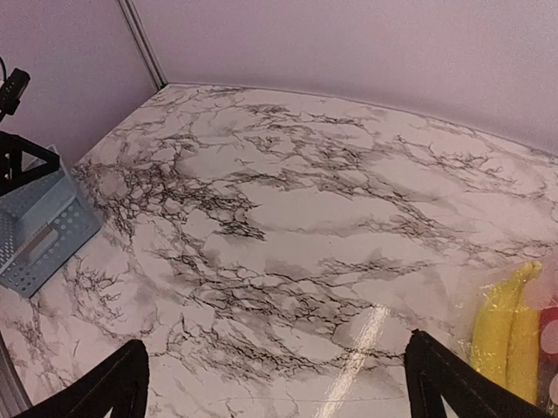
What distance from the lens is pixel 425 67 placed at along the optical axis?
16.14 inches

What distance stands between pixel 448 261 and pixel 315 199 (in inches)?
7.18

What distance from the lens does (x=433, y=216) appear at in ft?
1.07

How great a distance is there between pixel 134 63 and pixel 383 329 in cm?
87.8

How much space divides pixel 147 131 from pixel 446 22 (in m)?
0.61

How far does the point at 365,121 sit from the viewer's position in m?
0.47

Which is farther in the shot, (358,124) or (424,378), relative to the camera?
(358,124)

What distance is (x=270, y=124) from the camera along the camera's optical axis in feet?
1.69

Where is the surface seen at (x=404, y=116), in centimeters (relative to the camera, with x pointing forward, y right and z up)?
(46.1, 22.4, 15.3)

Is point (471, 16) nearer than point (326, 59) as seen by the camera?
Yes

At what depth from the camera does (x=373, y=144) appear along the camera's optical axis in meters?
0.43

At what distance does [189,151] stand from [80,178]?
27.4cm

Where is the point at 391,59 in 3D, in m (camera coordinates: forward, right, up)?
(0.435, 0.201, 0.246)

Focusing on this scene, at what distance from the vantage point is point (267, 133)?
502 mm

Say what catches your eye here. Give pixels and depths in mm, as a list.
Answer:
- yellow banana (495,326): 211 mm

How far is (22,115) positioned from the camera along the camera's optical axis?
0.52 meters

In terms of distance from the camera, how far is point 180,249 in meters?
0.38
